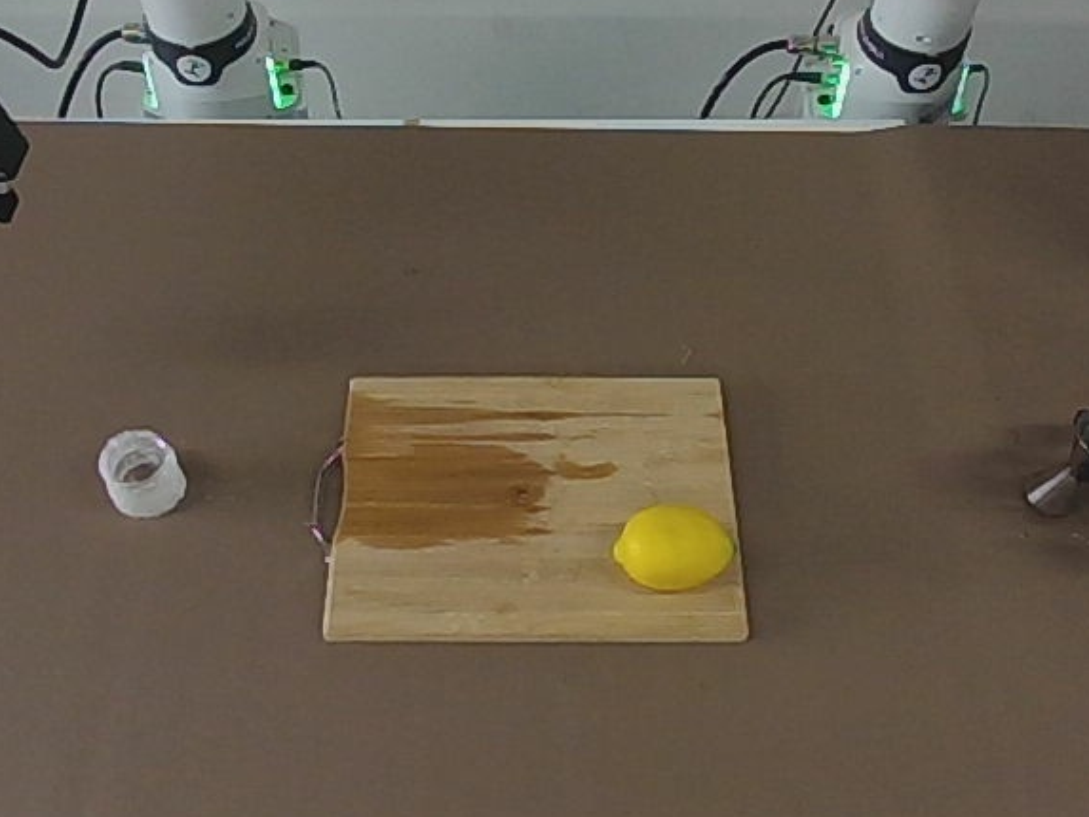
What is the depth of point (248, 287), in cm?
111.6
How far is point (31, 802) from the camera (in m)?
0.837
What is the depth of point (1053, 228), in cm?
116.6
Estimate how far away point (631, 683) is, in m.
0.892
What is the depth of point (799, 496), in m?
0.989
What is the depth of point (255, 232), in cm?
116.2
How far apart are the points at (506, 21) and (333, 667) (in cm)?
129.5
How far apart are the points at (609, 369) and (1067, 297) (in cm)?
44.9
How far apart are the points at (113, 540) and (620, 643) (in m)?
0.423
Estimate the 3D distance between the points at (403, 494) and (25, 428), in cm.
34.4
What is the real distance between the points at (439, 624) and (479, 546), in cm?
7.1
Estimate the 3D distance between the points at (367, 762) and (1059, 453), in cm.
63.3
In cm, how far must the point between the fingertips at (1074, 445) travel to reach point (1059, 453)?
10.7
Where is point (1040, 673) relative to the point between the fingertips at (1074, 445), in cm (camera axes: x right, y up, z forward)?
-3.1, -17.5, -0.9
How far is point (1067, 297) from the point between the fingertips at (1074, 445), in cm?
25.7
